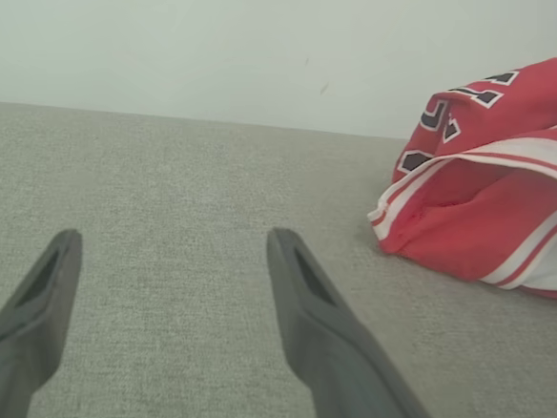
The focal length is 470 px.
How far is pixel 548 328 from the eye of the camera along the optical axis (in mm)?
293

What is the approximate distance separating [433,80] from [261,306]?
1.842 feet

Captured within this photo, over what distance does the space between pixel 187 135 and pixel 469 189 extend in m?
0.23

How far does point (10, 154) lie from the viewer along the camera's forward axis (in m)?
0.32

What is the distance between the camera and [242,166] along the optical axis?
0.38 metres

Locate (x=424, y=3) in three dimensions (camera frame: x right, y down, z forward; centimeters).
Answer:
(18.2, -26.2, 65.4)

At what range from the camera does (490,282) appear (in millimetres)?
303

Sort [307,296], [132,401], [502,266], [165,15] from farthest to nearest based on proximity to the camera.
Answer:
[165,15], [502,266], [132,401], [307,296]

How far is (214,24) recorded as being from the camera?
59.7 centimetres

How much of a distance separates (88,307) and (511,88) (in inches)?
10.56

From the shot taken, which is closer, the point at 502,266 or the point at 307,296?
the point at 307,296

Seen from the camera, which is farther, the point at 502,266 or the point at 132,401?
the point at 502,266

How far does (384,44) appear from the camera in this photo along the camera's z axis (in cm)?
66.8

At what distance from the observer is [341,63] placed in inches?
26.20

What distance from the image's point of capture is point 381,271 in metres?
0.29

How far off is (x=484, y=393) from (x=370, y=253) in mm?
99

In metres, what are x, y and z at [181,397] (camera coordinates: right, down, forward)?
(-0.041, 0.081, 0.192)

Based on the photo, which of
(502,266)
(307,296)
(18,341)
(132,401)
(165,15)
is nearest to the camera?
(18,341)

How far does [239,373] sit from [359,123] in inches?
21.88

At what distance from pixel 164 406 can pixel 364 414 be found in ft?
0.45

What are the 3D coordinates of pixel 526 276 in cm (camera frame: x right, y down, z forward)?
(13.7, 3.9, 29.5)

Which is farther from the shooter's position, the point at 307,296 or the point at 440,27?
the point at 440,27

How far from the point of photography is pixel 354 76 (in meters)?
0.68
